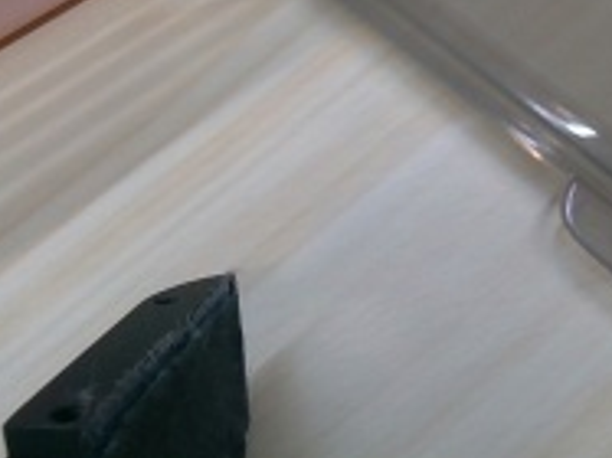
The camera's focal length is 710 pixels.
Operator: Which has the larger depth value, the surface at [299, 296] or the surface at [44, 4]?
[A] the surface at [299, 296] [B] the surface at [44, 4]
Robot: B
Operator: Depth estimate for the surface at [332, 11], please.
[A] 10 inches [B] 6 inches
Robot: B
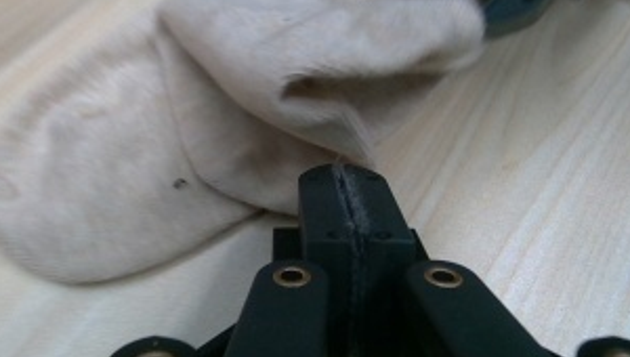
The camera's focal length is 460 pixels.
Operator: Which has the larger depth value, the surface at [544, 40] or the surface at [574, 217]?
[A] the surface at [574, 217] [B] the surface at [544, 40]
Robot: B
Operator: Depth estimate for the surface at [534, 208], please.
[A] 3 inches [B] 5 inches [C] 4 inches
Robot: B
